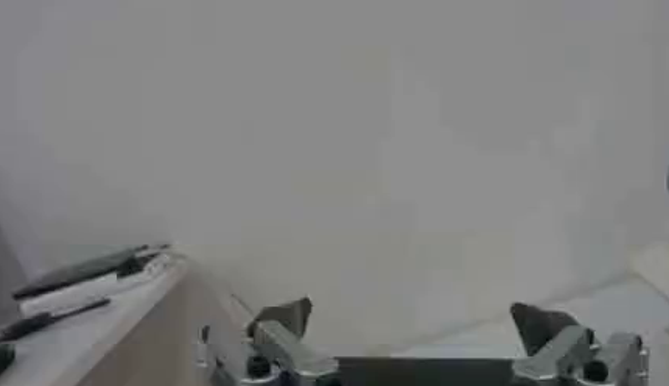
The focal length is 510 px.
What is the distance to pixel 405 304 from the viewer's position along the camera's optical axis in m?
0.67

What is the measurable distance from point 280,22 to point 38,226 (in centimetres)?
43.1

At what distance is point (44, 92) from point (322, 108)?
13.90 inches

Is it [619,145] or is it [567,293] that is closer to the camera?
[619,145]

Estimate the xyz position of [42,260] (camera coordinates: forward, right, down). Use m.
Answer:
(0.741, -0.394, 0.092)

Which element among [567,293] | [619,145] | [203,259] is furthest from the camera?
[203,259]

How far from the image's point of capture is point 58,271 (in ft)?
2.42

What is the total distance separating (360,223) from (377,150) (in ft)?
0.32

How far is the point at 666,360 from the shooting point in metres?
0.46

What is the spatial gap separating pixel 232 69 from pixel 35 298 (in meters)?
0.37

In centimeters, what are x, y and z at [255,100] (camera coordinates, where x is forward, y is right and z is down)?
(63.0, -9.3, -11.2)

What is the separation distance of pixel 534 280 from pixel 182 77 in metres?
0.50

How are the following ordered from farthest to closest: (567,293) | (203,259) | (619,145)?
(203,259)
(567,293)
(619,145)

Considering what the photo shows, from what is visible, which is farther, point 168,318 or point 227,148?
point 168,318

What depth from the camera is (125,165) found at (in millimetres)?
683

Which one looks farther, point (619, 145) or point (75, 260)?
point (75, 260)

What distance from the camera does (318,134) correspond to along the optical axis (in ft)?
2.06

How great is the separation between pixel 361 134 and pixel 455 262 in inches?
7.88

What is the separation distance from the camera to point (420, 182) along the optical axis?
623 mm

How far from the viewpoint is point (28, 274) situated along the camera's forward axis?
75.2 centimetres

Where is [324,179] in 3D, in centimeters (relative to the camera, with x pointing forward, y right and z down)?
(64.2, -1.1, -1.7)

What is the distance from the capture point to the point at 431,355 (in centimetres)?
63.4

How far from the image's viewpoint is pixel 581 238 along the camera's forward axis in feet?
2.00
